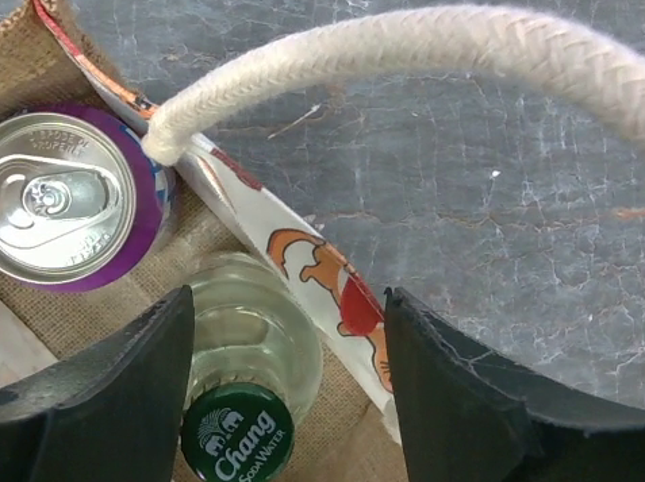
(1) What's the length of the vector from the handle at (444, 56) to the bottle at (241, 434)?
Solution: About 92 millimeters
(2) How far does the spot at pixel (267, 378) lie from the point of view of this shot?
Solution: About 141 millimeters
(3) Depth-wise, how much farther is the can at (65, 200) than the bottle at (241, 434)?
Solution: About 41 millimeters
